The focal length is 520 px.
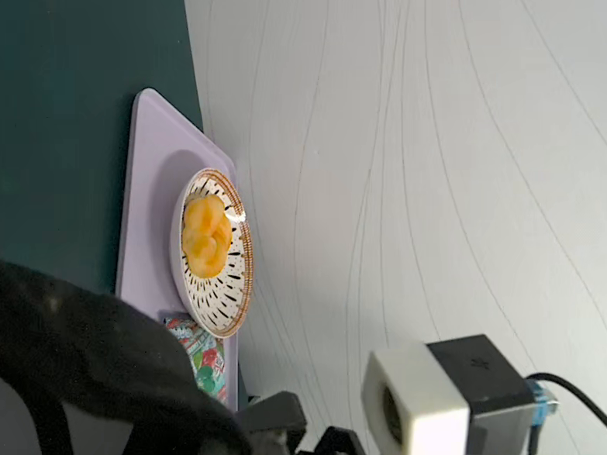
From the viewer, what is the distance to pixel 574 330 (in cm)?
70.6

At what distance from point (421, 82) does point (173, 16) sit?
0.352m

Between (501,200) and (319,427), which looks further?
(319,427)

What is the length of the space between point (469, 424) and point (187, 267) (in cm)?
49.5

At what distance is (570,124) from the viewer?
67.7cm

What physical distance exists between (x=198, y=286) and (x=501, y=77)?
1.518 ft

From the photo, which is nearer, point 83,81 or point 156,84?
point 83,81

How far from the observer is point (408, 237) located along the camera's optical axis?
74.5 cm

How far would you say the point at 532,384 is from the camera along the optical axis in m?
0.195

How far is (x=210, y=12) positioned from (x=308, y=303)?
1.450 ft

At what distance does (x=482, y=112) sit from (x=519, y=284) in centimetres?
21.2

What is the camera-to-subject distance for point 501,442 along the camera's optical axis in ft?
0.618

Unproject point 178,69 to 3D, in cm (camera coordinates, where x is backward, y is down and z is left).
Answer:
(-69.4, -20.7, 17.7)

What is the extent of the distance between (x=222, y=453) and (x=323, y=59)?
2.314 ft

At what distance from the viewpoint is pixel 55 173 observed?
45.2 cm

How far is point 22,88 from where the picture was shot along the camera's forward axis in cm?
42.1

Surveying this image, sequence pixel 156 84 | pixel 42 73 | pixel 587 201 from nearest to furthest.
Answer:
pixel 42 73 → pixel 156 84 → pixel 587 201

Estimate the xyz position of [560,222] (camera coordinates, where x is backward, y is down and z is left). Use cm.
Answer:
(-69.4, -1.1, -31.4)

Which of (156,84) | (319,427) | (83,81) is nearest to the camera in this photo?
(83,81)

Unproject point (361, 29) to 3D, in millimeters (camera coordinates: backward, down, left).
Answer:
(-724, -262, -78)

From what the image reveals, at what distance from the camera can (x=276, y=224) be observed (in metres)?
0.793

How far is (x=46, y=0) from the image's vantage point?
1.500 ft

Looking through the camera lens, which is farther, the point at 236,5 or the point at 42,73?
the point at 236,5
